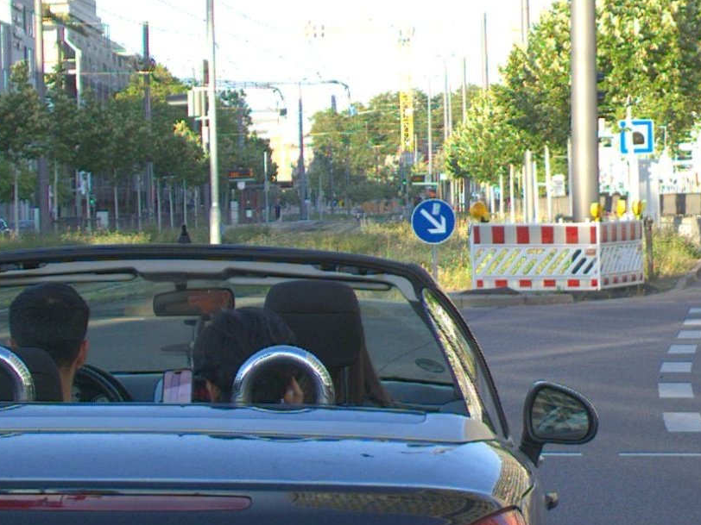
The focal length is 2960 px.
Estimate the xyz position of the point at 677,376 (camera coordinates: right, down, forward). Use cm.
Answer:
(267, 93, 2411)

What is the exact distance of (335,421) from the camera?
228 inches

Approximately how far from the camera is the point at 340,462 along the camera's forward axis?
543 cm

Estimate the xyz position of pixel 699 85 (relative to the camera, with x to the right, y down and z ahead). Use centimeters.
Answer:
(551, -278, 4651)

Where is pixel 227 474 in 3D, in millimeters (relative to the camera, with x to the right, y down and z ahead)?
(-205, 351, 4955)

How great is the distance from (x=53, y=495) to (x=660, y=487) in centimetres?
1039

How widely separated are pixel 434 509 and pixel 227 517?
37 centimetres

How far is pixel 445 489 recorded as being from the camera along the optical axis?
17.1 feet

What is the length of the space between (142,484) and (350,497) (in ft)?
1.16

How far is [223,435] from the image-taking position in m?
6.07

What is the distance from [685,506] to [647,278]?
95.1 ft

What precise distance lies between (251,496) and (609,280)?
37008 millimetres

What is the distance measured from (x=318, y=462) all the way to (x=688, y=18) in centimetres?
4156

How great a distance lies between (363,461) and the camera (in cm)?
538

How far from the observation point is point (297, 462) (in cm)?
540

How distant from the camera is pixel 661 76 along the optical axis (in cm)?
4678

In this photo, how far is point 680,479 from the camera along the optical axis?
15486 millimetres

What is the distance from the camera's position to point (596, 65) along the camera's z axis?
46812mm

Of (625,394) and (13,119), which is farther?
(13,119)
